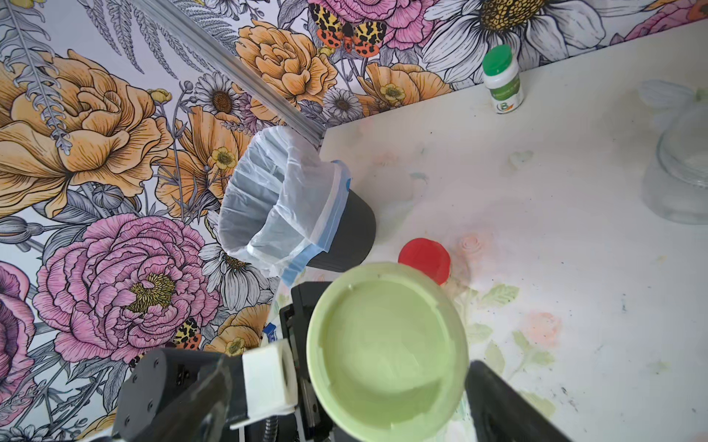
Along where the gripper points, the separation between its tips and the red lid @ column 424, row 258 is 9 inches.
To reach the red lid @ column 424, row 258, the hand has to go right.
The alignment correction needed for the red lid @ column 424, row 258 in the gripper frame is 4 inches right and 4 inches down.
